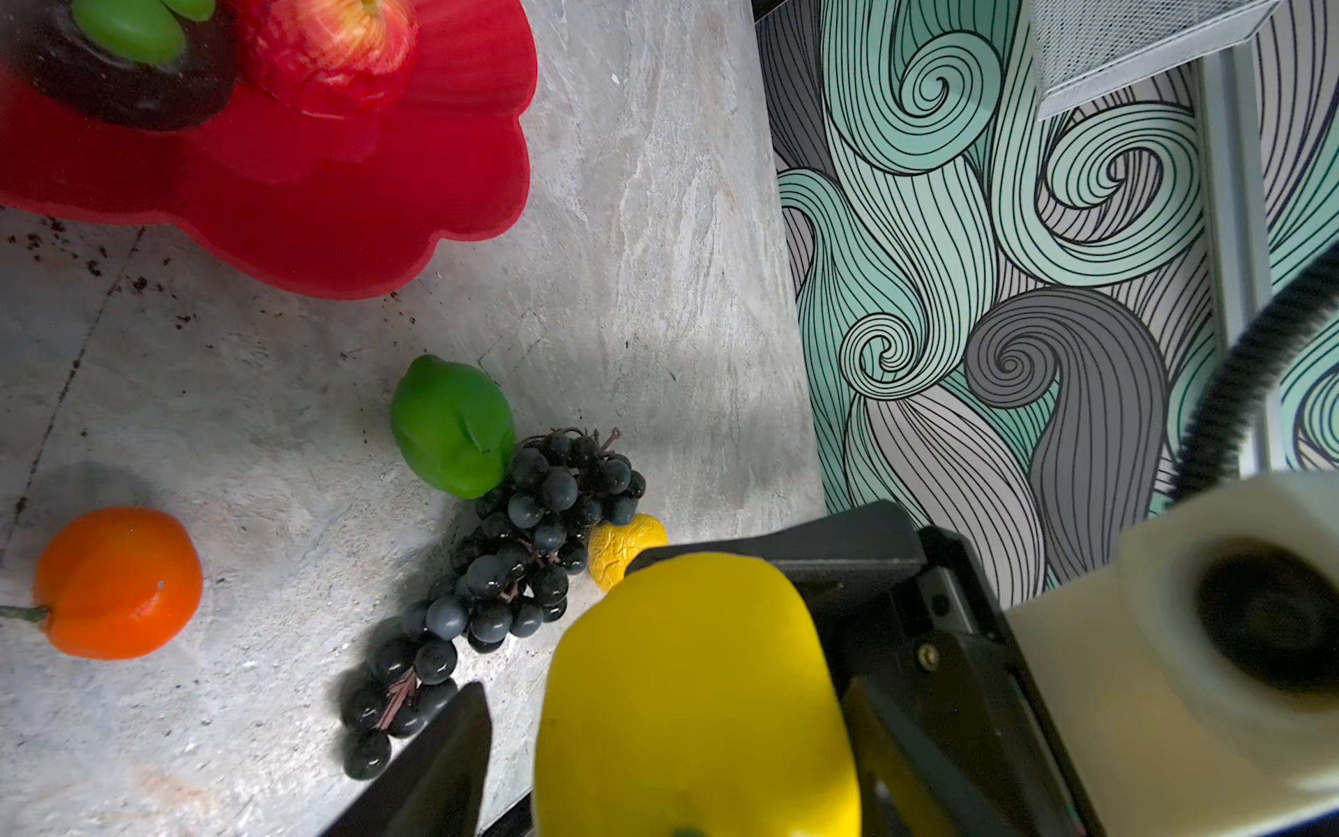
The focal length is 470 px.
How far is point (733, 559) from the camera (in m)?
0.093
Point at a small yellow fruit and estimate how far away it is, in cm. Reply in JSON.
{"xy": [616, 542], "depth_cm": 29.3}
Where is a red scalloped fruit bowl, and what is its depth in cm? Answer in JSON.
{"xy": [323, 204], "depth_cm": 20.8}
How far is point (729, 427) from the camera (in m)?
0.481
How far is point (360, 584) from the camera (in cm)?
21.8
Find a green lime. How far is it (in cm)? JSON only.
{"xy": [453, 425], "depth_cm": 21.4}
